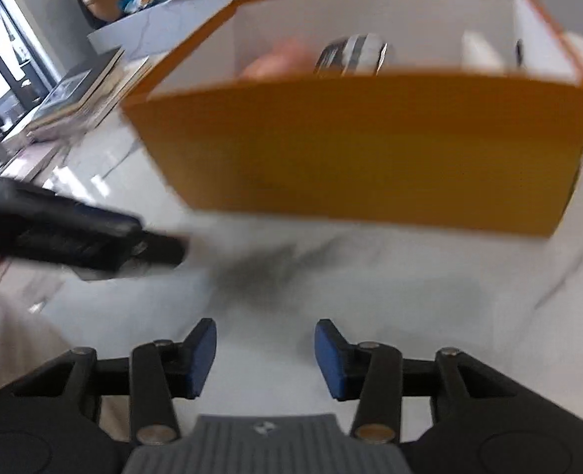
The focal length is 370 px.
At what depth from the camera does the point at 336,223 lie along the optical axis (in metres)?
0.281

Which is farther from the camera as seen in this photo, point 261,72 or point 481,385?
point 261,72

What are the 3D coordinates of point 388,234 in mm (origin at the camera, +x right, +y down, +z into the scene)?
(69, -2, 262)

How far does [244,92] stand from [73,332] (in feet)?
0.809

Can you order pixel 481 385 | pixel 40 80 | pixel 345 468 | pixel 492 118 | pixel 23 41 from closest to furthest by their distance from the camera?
1. pixel 345 468
2. pixel 481 385
3. pixel 492 118
4. pixel 23 41
5. pixel 40 80

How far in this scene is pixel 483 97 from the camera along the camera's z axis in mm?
159

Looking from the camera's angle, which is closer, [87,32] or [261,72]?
[261,72]

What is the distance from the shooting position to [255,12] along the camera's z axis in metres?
0.368

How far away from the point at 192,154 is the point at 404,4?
25.9 centimetres

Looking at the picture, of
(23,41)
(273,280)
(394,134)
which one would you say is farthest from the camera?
(23,41)

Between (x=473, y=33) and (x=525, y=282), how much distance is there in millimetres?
255

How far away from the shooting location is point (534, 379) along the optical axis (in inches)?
6.72

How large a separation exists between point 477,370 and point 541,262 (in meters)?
0.181

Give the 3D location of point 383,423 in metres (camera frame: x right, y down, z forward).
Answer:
(0.017, 0.034, 0.061)

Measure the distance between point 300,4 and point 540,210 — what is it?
12.26 inches

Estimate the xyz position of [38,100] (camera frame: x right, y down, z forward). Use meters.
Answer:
(-1.919, -1.060, 2.242)

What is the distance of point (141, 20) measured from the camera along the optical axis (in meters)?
1.855

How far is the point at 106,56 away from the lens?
2.022 ft

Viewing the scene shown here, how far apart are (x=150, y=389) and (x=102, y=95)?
0.634 meters

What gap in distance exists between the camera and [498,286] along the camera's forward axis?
21.3 centimetres

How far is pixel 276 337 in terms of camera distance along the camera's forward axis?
23.5cm

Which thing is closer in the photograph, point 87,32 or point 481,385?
point 481,385

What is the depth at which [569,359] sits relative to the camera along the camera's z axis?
6.64 inches
